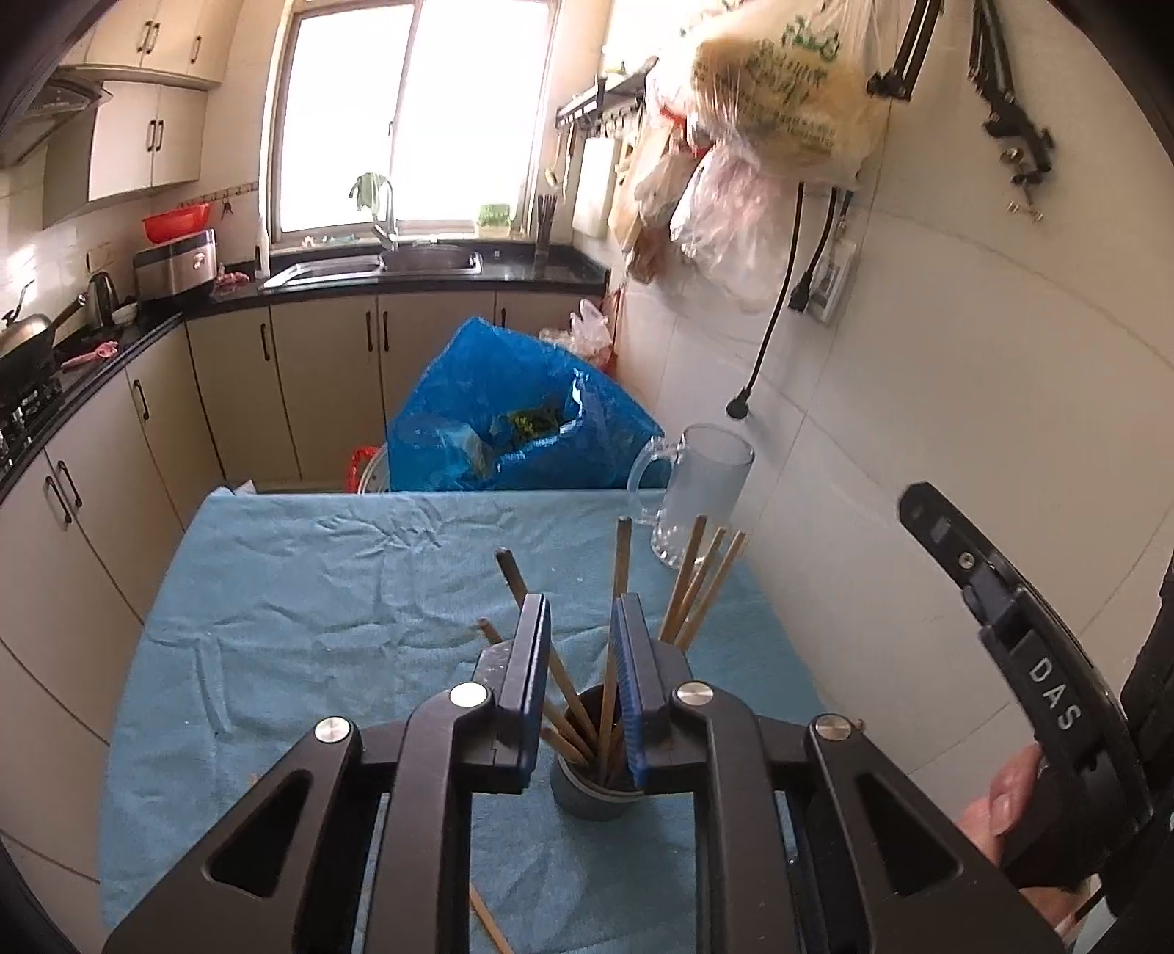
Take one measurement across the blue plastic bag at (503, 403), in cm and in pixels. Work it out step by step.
Real size ≈ 39.5 cm
Edges: (405, 405), (636, 402)
Size in the image = √((636 − 405)² + (405 − 402)²) = 231 px
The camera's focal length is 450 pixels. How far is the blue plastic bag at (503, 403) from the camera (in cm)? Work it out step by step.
Distance from the camera = focal length × real size / size in the image = 450 × 39.5 / 231 = 76.9 cm
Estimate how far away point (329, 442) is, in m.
1.416
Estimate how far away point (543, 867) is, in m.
0.240
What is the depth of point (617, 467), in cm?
70.4
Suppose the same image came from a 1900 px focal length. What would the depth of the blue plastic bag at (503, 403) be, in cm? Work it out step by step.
Distance from the camera = focal length × real size / size in the image = 1900 × 39.5 / 231 = 324.9 cm
